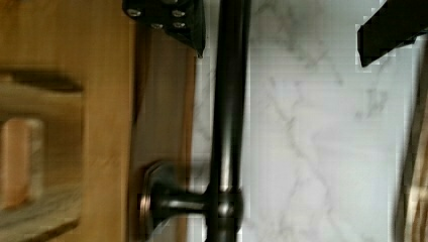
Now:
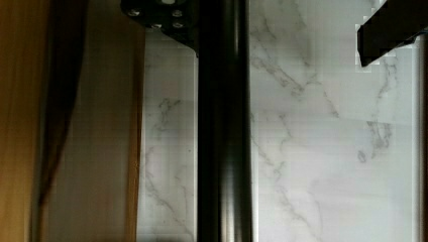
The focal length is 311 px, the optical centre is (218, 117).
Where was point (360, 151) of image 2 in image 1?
[358, 112]
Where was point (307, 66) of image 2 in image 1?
[321, 43]
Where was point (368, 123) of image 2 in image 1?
[368, 90]
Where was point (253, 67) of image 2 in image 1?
[278, 45]
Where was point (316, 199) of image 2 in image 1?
[317, 145]
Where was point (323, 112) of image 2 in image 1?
[330, 81]
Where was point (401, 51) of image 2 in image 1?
hidden
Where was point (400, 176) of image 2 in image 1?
[389, 133]
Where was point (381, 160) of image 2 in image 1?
[374, 120]
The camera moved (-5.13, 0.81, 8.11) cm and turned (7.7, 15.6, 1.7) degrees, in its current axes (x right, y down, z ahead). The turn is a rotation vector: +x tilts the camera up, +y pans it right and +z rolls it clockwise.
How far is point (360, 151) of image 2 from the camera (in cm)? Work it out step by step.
Same point in image 1: (358, 112)
Lens distortion: small
With the camera's turn undone = (358, 112) rotated by (-7.7, -15.6, -1.7) degrees = (266, 150)
Parallax in x = 266 − 360 = -94 px
Pixels from centre = 266 − 218 = 48 px
Depth = (focal length × move right − pixels from centre × move ahead) ÷ parallax = (311 × (-5.13) − 48 × 8.11) ÷ (-94) = (-1595.43 − 389.28) ÷ (-94) = -1984.71 ÷ (-94) = 21.1 cm
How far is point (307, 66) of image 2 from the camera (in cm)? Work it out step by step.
Same point in image 1: (321, 43)
Lens distortion: small
With the camera's turn undone = (321, 43) rotated by (-7.7, -15.6, -1.7) degrees = (230, 87)
Parallax in x = 230 − 307 = -77 px
Pixels from centre = 230 − 218 = 12 px
Depth = (focal length × move right − pixels from centre × move ahead) ÷ parallax = (311 × (-5.13) − 12 × 8.11) ÷ (-77) = (-1595.43 − 97.32) ÷ (-77) = -1692.75 ÷ (-77) = 22.0 cm
